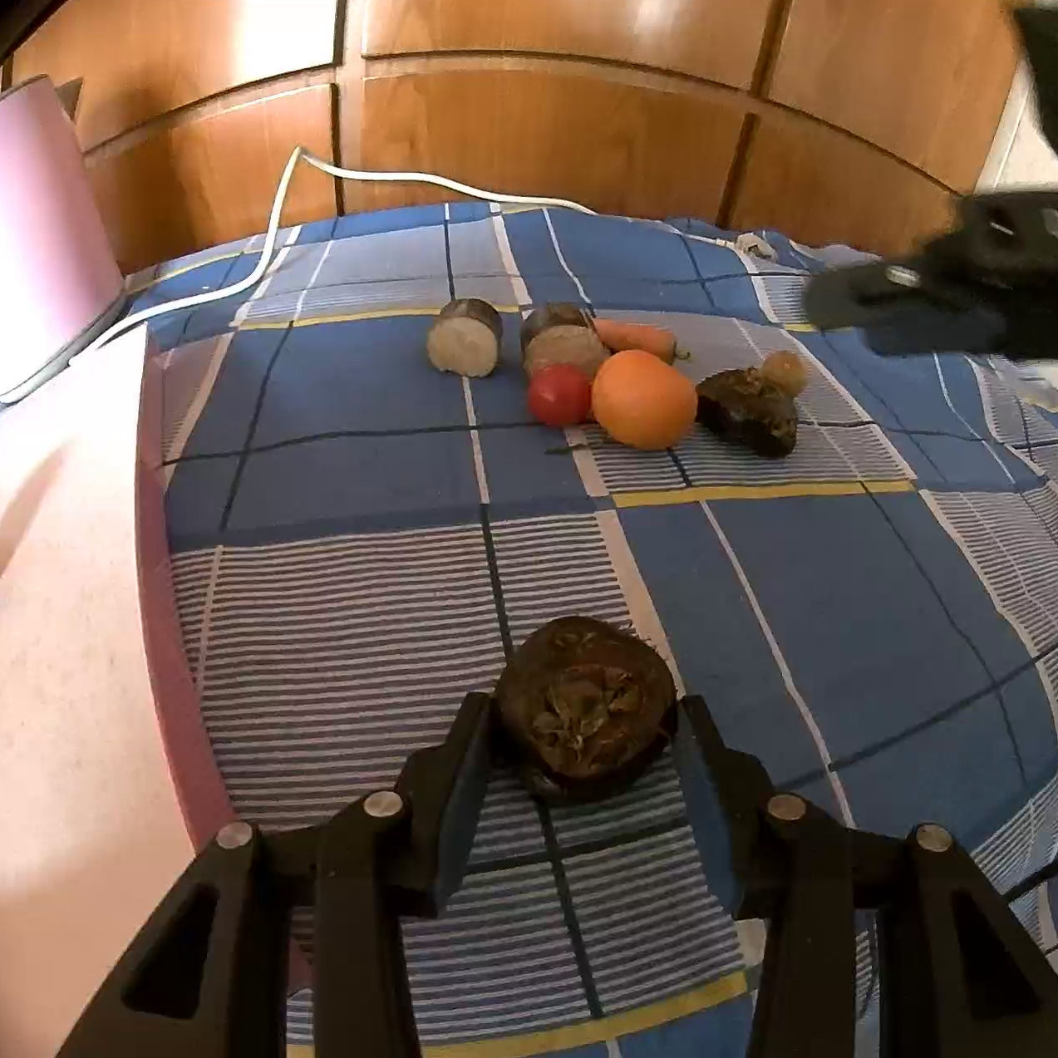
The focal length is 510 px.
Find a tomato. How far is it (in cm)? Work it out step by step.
Pixel: (559, 396)
Opposite edges: (528, 396), (590, 396)
Apparent span = 590 - 528 = 62 px
Actual span ≈ 2.4 cm
Depth = focal length × actual span / apparent span = 510 × 2.4 / 62 = 19.7 cm
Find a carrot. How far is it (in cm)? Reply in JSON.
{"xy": [637, 336], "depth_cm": 23.1}
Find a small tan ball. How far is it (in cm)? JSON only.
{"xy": [786, 371], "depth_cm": 22.7}
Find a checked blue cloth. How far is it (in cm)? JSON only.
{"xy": [836, 593], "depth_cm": 16.6}
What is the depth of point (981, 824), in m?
0.114
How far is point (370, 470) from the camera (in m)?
0.169
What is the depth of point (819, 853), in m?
0.060
